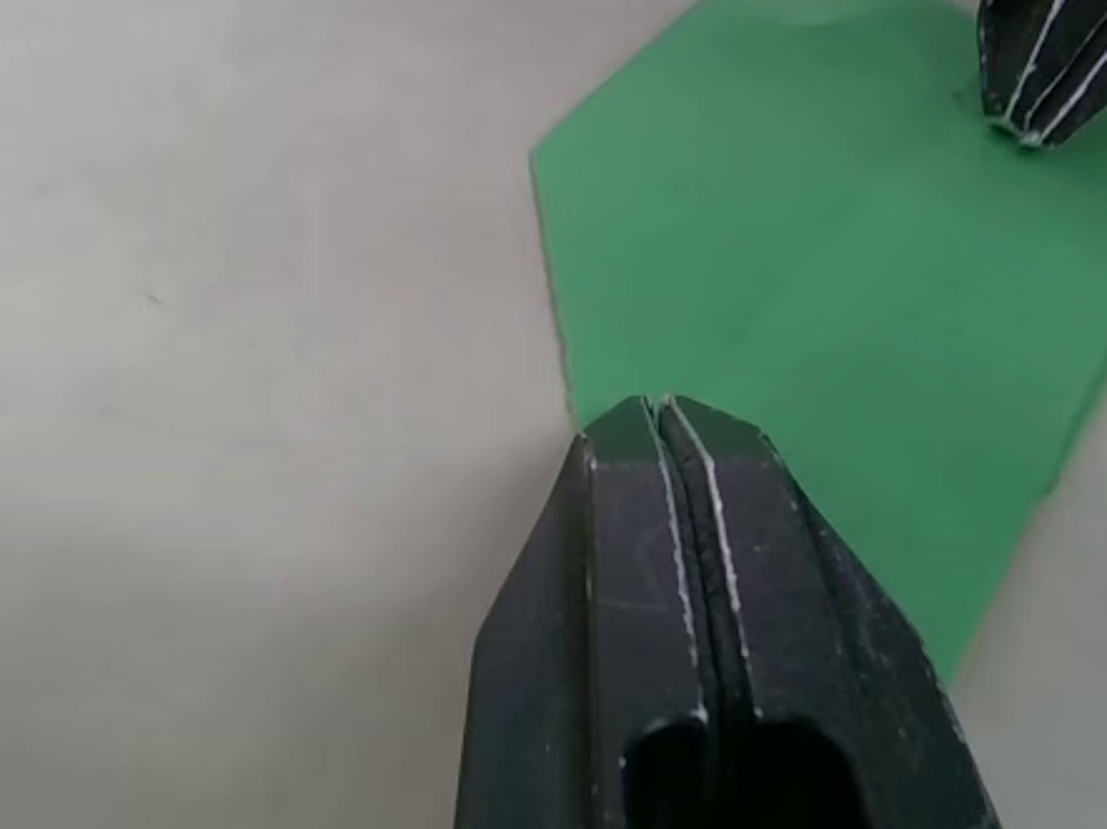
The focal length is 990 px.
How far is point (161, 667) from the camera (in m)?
0.091
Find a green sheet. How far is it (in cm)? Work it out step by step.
Pixel: (797, 236)
Opposite edges: (556, 128), (1086, 412)
Span in the image = √((1086 - 556)² + (412 - 128)²) = 601 px
True span ≈ 7.6 cm
Depth = focal length · true span / span in the image = 990 · 7.6 / 601 = 12.5 cm
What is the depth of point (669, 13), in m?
0.154
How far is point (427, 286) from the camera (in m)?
0.119
